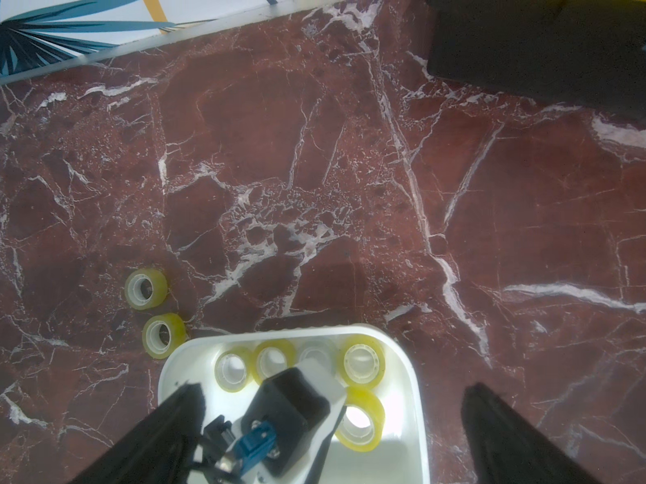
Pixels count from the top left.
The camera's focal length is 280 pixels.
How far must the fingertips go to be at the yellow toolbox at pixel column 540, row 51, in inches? About 11 inches
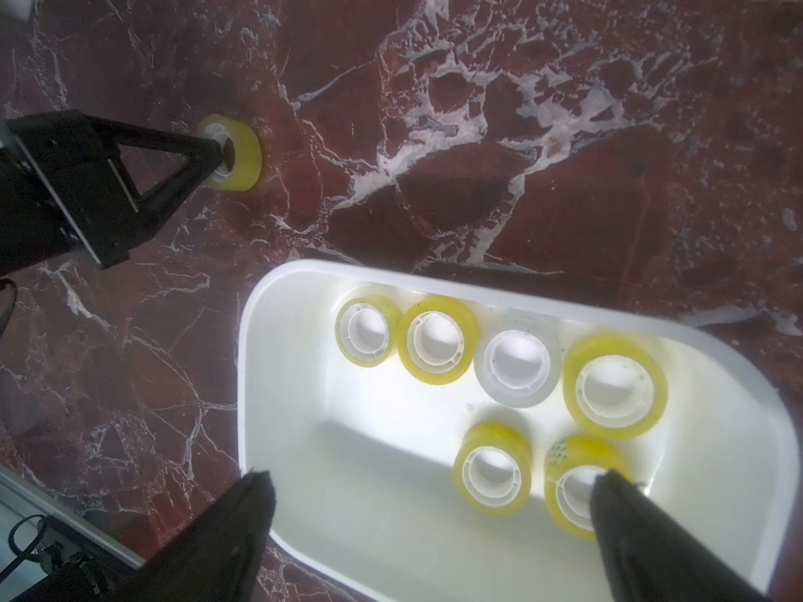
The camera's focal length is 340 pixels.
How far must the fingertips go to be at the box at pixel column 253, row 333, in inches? About 5 inches
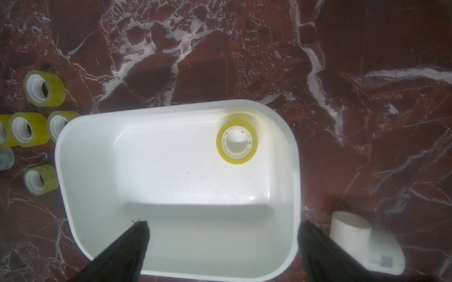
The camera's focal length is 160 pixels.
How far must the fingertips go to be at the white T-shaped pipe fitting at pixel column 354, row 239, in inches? About 6 inches
